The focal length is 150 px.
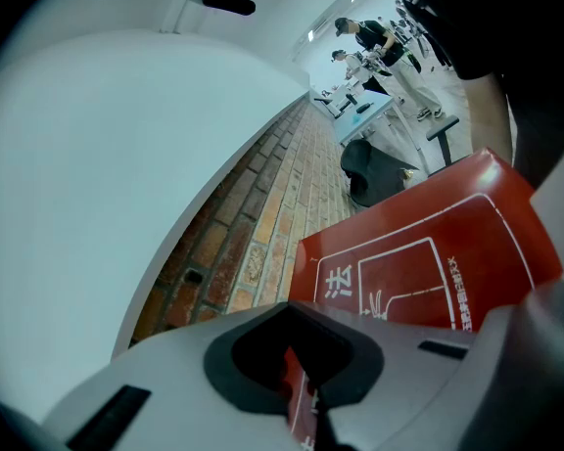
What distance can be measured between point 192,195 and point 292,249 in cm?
32.5

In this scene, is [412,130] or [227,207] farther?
[412,130]

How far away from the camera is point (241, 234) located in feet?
1.23

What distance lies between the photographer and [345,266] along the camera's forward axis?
115mm

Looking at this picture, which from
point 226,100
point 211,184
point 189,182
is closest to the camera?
point 189,182

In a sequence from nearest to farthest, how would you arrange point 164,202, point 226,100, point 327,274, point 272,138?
1. point 327,274
2. point 164,202
3. point 226,100
4. point 272,138

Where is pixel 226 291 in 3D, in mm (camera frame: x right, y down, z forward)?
(-120, 141, 293)

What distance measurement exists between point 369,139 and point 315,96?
1.29 m

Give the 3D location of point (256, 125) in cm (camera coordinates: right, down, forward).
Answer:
(-8.0, -30.0, 39.4)

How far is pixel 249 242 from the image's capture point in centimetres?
37.9

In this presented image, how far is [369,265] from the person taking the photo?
0.333ft

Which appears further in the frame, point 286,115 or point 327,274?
point 286,115

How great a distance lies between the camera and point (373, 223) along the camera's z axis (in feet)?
0.36

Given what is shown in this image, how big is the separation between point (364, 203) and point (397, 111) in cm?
292.9

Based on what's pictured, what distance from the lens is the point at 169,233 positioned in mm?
165

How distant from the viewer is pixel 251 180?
477 millimetres

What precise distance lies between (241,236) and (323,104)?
2.87 m

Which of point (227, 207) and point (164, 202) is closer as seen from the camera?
point (164, 202)

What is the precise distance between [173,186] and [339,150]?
163.1 cm

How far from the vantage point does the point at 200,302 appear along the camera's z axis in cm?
25.2

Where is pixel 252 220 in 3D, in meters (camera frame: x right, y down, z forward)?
(-0.084, -0.014, 0.413)

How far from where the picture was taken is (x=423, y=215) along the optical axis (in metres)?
0.08

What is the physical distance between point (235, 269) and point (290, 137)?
2.703 ft
